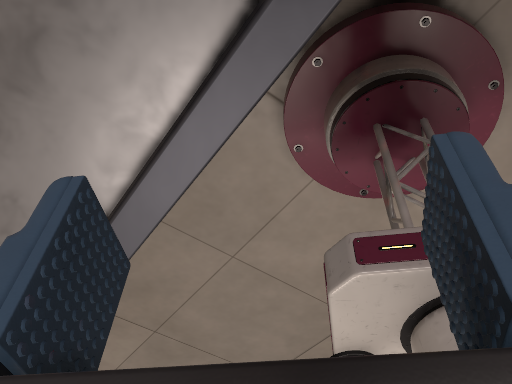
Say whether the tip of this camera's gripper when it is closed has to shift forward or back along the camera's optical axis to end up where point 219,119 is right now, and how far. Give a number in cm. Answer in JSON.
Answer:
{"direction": "forward", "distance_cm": 21.5}

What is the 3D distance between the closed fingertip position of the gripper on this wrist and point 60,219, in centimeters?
5.3

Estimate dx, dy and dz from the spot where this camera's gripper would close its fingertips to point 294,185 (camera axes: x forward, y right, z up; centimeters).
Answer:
(128.4, 11.8, 2.5)

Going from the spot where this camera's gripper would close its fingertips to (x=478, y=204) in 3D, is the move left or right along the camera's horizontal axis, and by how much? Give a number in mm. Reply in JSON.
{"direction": "right", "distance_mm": 44}

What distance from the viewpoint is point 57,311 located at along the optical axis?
10.5cm

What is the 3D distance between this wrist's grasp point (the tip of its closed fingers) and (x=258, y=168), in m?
1.248

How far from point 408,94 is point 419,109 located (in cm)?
5.0

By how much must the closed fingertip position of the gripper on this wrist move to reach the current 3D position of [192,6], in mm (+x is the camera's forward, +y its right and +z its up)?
(181, -45, 131)

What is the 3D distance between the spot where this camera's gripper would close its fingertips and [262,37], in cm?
20.4

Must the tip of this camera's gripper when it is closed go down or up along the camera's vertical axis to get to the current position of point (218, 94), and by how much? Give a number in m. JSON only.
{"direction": "up", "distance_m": 0.076}

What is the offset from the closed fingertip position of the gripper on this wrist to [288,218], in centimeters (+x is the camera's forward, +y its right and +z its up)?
(137.4, 10.6, -8.3)

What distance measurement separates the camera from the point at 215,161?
4.480 ft

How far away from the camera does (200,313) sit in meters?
1.863

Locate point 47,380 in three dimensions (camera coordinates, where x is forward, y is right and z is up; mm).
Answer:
(69, -32, -29)

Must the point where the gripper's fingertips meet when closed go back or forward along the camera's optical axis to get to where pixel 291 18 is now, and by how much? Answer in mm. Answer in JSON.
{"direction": "forward", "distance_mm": 164}

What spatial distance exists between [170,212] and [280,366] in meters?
1.470

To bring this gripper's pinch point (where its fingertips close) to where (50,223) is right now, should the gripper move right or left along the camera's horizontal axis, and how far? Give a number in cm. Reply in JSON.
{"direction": "left", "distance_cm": 5.1}

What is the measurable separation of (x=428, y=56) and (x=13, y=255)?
1140mm

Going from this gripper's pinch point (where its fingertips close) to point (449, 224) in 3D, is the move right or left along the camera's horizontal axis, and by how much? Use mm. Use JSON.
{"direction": "right", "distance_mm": 43}

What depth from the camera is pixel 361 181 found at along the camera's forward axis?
119.3 cm
